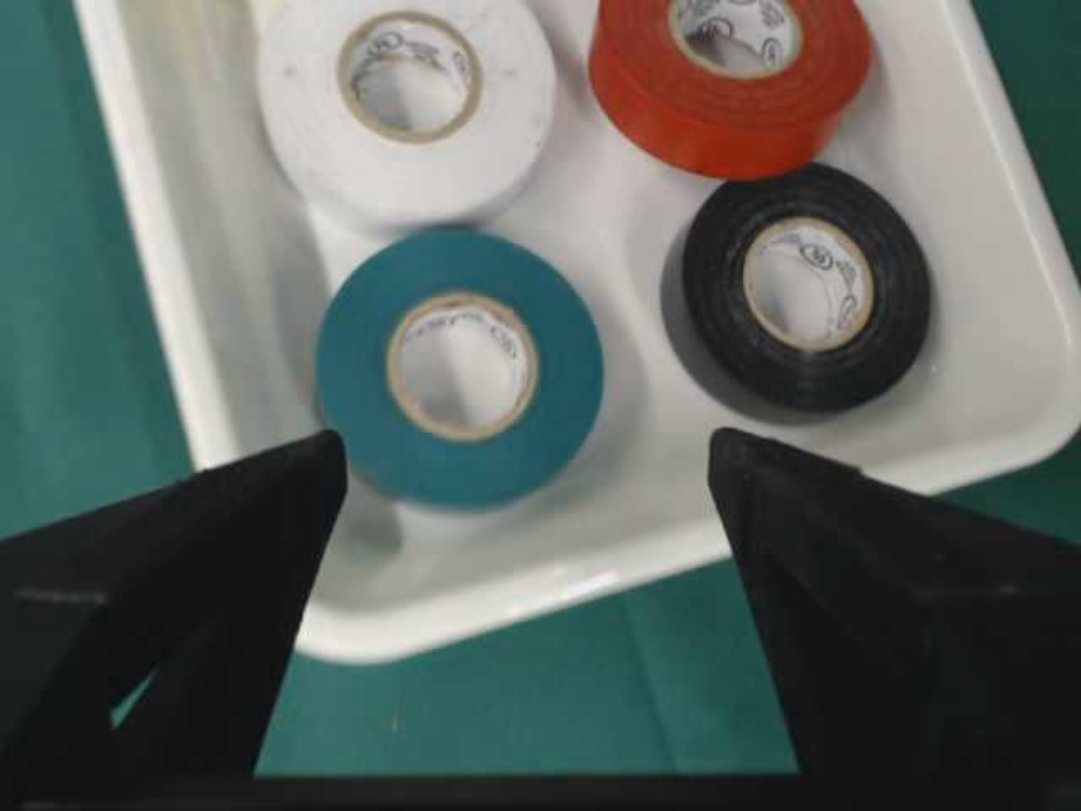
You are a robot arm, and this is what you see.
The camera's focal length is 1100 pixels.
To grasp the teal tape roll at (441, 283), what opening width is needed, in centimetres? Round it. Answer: 7cm
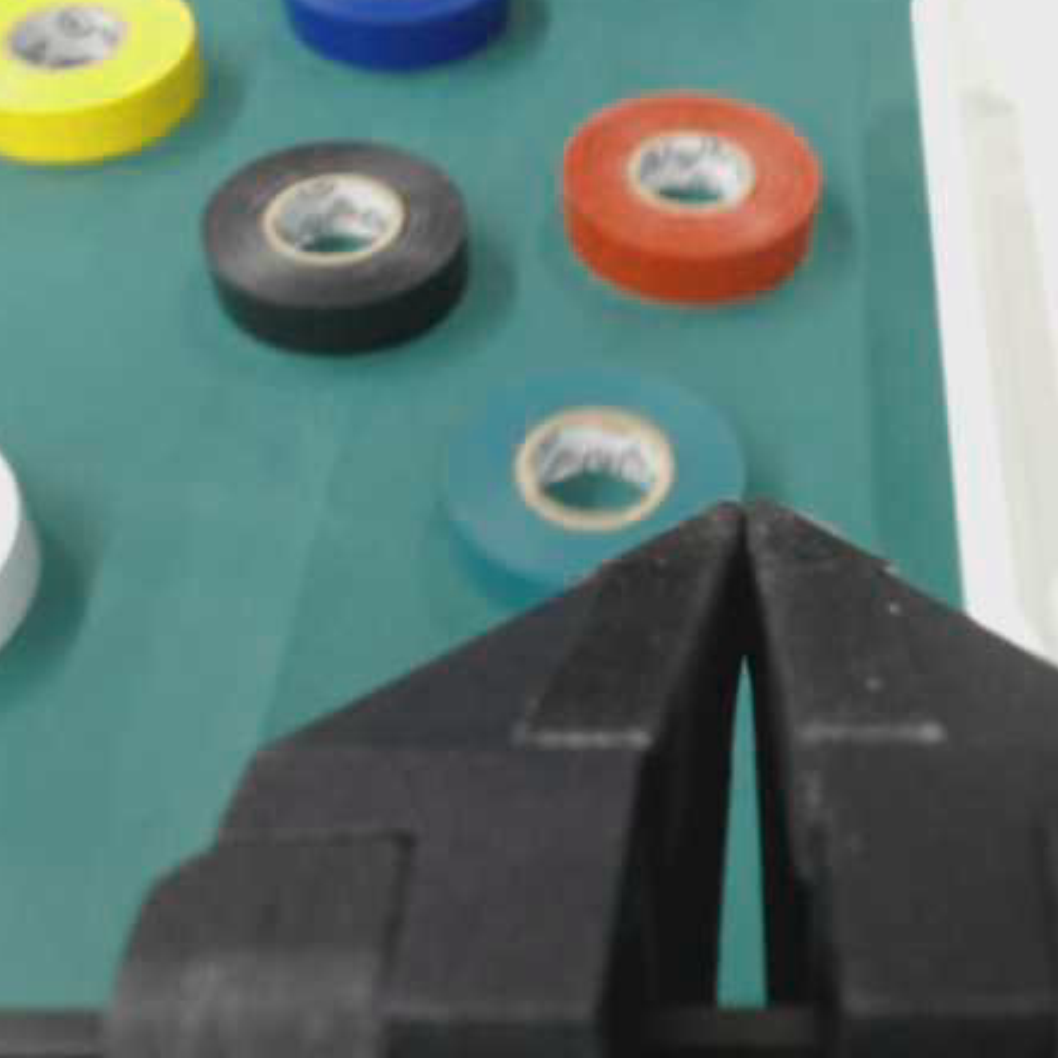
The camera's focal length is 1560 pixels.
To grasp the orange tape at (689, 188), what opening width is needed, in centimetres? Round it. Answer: 7cm
